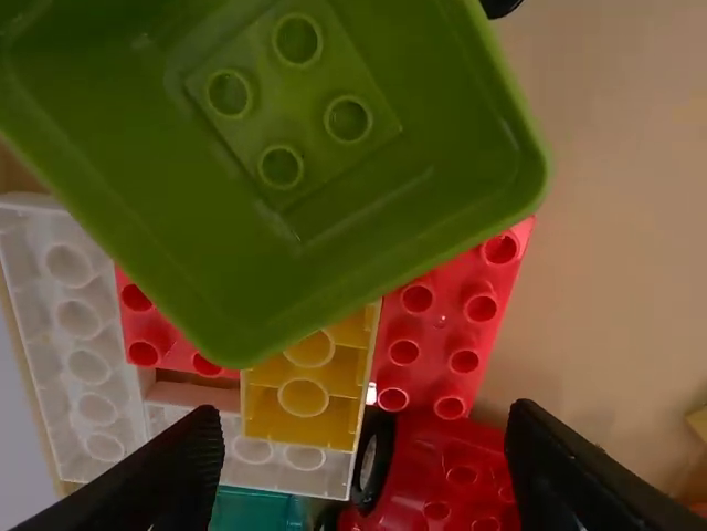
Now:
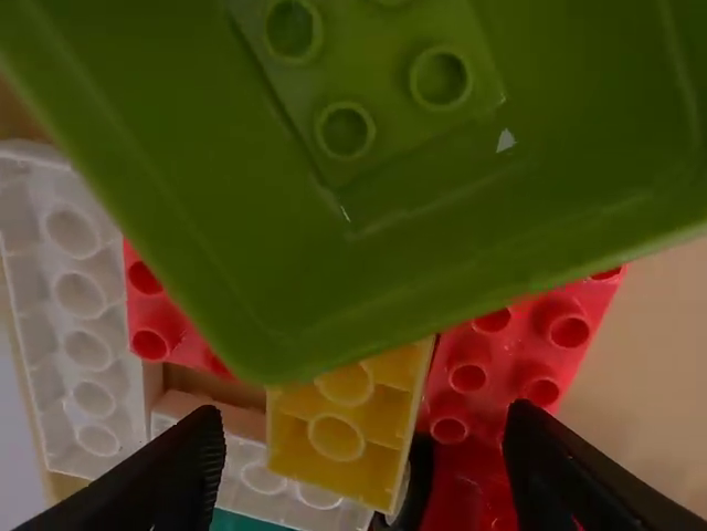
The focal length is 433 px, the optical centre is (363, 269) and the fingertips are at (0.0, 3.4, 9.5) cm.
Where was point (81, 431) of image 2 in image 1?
[88, 441]
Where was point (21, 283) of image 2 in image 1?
[27, 314]
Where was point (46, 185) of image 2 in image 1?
[44, 228]
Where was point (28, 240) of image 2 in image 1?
[29, 276]
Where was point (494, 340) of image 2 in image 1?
[421, 319]
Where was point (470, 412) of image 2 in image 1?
[408, 382]
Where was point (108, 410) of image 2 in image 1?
[111, 418]
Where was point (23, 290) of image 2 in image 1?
[29, 320]
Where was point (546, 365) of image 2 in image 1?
[466, 338]
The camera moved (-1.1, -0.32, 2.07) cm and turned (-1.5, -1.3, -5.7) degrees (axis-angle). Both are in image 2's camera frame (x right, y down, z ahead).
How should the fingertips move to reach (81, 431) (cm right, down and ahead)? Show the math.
In image 1: (88, 441)
Lens distortion: small
Corrected for the turn = (88, 441) rotated by (1.5, 1.3, 5.7) degrees = (89, 399)
Shift in y = 399 − 431 = -32 px
Pixels from centre = 399 − 269 = 130 px
Depth = (focal length × move down − pixels from centre × move ahead) ÷ shift = (433 × (-0.32) − 130 × 2.07) ÷ (-32) = (-138.56 − 269.1) ÷ (-32) = -407.66 ÷ (-32) = 12.7 cm
Right of the camera ≈ -8.4 cm
Down from the camera ≈ 4.9 cm
From the fingertips = (right, down, depth) − fingertips = (-8.4, 4.9, 12.7) − (0.0, 3.4, 9.5) = (-8.4, 1.5, 3.2) cm
If I closed now, would that point be between the fingertips? no
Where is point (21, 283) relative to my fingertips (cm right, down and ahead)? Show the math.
In image 1: (27, 314)
Lens distortion: small
Corrected for the turn = (27, 314) rotated by (1.5, 1.3, 5.7) degrees = (41, 269)
Shift in x = 41 − 21 = 20 px
Pixels from centre = 41 − 363 = -322 px
Depth = (focal length × move right − pixels from centre × move ahead) ÷ shift = (433 × (-1.1) − (-322) × 2.07) ÷ 20 = (-476.3 − (-666.54)) ÷ 20 = 190.24 ÷ 20 = 9.5 cm
Right of the camera = (x − centre x) × depth ÷ focal length = (21 − 363) × 9.5 ÷ 433 = -7.5 cm
Down from the camera = (y − centre y) × depth ÷ focal length = (283 − 269) × 9.5 ÷ 433 = 0.3 cm
From the fingertips = (right, down, depth) − fingertips = (-7.5, 0.3, 9.5) − (0.0, 3.4, 9.5) = (-7.5, -3.1, 0.0) cm
If I closed now, would that point be between the fingertips? no
